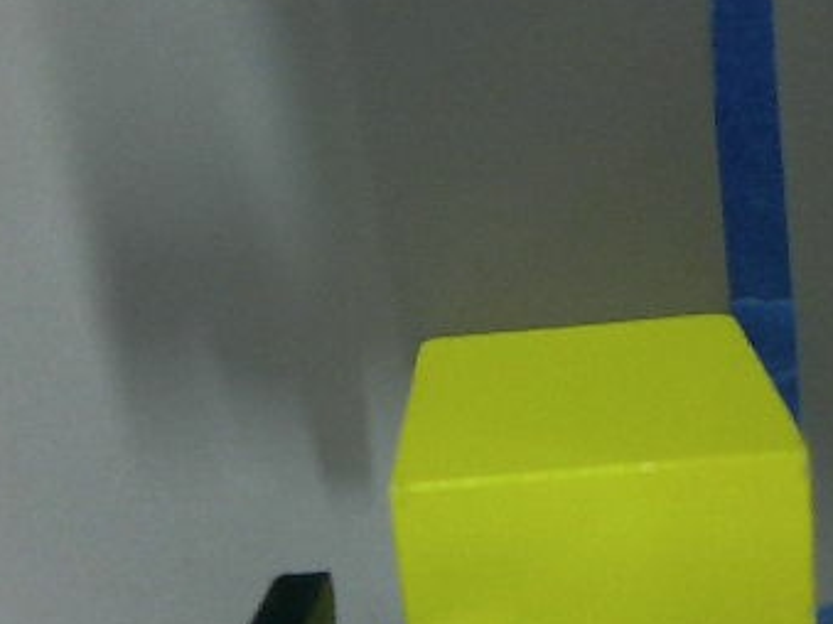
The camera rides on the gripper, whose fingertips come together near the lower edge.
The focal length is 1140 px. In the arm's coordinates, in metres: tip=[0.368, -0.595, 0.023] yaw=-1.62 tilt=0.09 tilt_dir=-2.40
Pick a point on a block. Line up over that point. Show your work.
Block: pixel (603, 517)
Going straight down, the gripper lands at: (662, 597)
Gap right in the image ≈ -0.010 m
Gap up in the image ≈ 0.023 m
Image right, in the arm's axes = (cos(yaw), sin(yaw)) = (cos(-1.62), sin(-1.62)) = (-0.049, -0.999)
Image up, in the arm's axes = (-sin(yaw), cos(yaw)) = (0.999, -0.049)
Move = gap right × image right + gap up × image up = -0.010 × (-0.049, -0.999) + 0.023 × (0.999, -0.049) = (0.023, 0.009) m
New position = tip + move = (0.368, -0.595) + (0.023, 0.009) = (0.391, -0.586) m
Length of the move = √(0.023² + 0.009²) = 0.025 m
Lined up before the move (within 0.02 m)? 0.025 ≥ 0.02, so no
